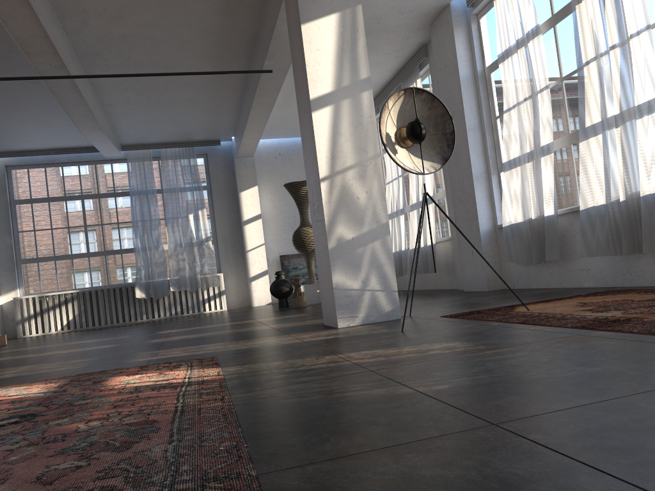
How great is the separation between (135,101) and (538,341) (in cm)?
920

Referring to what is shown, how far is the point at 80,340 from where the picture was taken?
316 inches

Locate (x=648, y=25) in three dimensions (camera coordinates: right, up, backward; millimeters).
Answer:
(2550, 2002, -4872)

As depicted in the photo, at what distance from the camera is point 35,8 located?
5.74 m

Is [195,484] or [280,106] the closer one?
[195,484]

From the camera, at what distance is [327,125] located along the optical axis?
16.4 feet

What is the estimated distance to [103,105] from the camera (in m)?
10.0

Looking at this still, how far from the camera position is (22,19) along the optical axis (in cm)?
586

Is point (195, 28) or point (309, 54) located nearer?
point (309, 54)

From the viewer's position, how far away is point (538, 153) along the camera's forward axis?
258 inches

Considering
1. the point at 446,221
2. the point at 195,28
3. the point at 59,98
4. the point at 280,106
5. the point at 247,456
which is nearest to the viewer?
the point at 247,456

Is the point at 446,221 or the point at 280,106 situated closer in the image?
the point at 446,221

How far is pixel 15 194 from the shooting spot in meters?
12.3

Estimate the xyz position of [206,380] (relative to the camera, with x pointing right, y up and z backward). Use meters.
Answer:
(-0.73, -0.62, -2.85)

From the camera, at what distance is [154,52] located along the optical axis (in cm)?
814

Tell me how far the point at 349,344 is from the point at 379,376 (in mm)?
1226

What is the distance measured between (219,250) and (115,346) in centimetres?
753

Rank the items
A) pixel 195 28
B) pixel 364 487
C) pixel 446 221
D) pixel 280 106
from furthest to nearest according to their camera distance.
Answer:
1. pixel 280 106
2. pixel 446 221
3. pixel 195 28
4. pixel 364 487

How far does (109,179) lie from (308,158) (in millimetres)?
9118

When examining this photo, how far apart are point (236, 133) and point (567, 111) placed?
26.2 feet

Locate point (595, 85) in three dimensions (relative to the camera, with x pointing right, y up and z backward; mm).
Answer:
(2370, 1681, -5515)

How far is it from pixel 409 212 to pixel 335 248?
5.51m

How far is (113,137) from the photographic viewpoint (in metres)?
11.4
